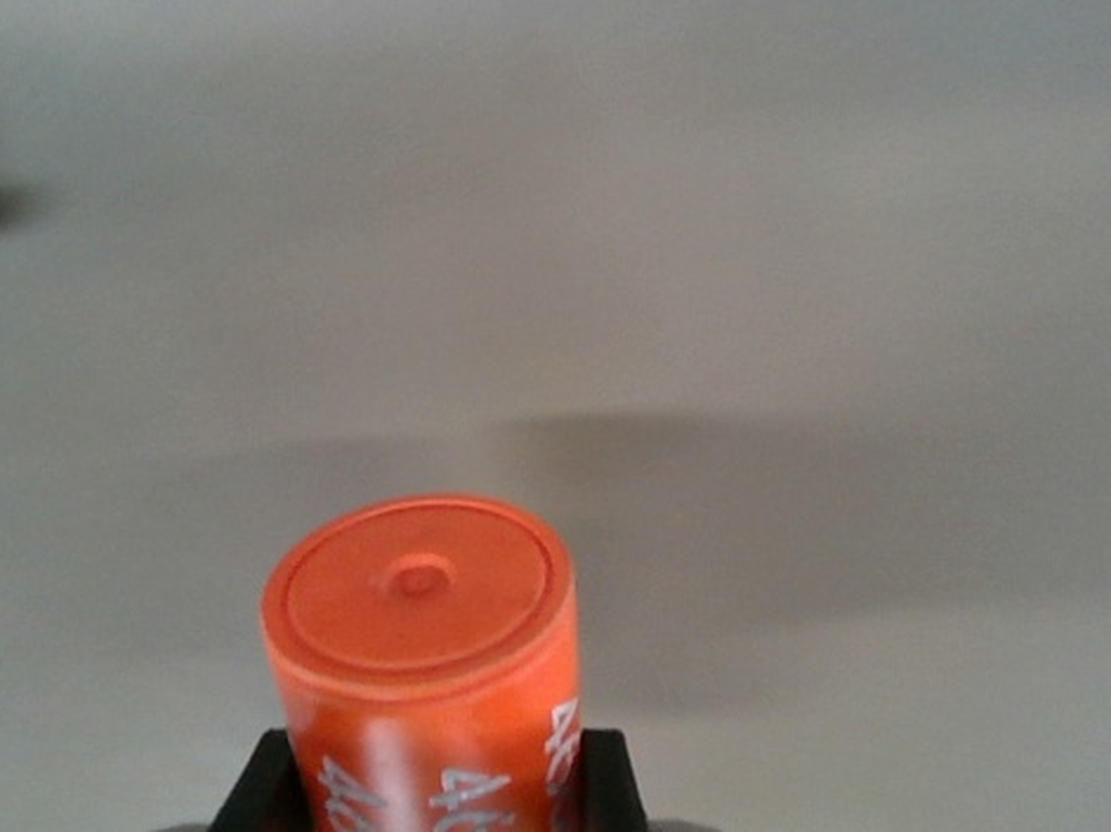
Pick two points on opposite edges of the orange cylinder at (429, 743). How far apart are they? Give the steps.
Physical size ≈ 4.1 cm
Opposite edges: (293, 749), (579, 738)
Size in the image = √((579 − 293)² + (749 − 738)²) = 286 px
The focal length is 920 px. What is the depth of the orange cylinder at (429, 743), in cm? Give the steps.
Depth = focal length × physical size / size in the image = 920 × 4.1 / 286 = 13.2 cm
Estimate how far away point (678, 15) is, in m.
0.149
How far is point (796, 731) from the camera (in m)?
0.232
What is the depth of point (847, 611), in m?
0.212
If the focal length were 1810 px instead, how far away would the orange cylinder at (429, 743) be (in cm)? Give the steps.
Depth = focal length × physical size / size in the image = 1810 × 4.1 / 286 = 25.9 cm
